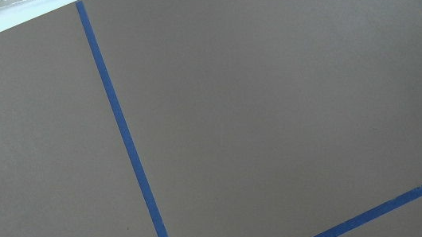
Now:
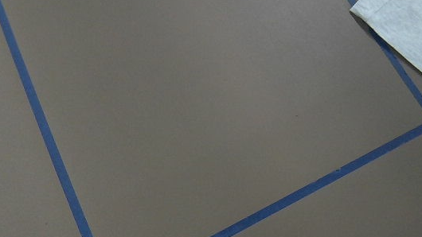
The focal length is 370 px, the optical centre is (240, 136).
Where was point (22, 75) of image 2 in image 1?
[106, 85]
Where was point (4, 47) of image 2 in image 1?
[89, 57]
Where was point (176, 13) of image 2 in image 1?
[251, 23]
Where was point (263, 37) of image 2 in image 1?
[339, 48]
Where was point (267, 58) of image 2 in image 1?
[343, 69]
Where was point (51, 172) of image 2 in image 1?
[132, 179]
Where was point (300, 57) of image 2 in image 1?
[378, 68]
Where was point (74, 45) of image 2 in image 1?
[153, 56]
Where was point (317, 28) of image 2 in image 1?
[396, 37]
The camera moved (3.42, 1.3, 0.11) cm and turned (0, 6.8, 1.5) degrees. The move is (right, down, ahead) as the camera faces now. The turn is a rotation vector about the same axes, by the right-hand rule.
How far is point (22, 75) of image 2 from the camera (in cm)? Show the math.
Same point in image 1: (106, 85)
Lens distortion: small
Without the rotation = (106, 85) rotated by (0, -6.8, -1.5) degrees = (52, 87)
Disparity in x = 52 - 22 = 30 px
Pixels from centre = 52 - 240 = -188 px
Depth = (focal length × move right - pixels from centre × move ahead) / disparity = (370 × 3.42 - (-188) × 0.11) / 30 = (1265.4 - (-20.68)) / 30 = 1286.08 / 30 = 42.9 cm
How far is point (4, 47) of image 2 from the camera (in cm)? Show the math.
Same point in image 1: (89, 57)
Lens distortion: small
Without the rotation = (89, 57) rotated by (0, -6.8, -1.5) degrees = (33, 57)
Disparity in x = 33 - 4 = 29 px
Pixels from centre = 33 - 240 = -207 px
Depth = (focal length × move right - pixels from centre × move ahead) / disparity = (370 × 3.42 - (-207) × 0.11) / 29 = (1265.4 - (-22.77)) / 29 = 1288.17 / 29 = 44.4 cm
